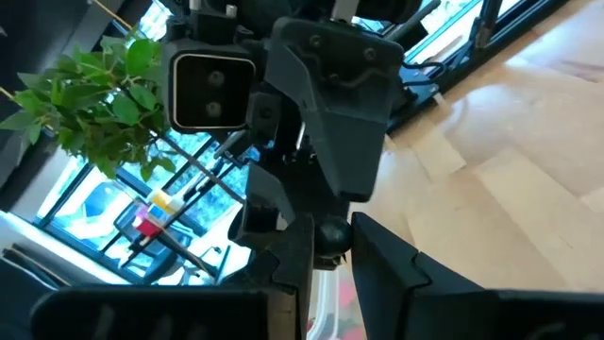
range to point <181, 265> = 286 centimetres
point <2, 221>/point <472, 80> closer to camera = Point <472, 80>
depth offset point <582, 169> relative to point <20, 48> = -239 centimetres
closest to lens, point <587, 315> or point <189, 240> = Point <587, 315>
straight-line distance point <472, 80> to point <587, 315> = 54 centimetres
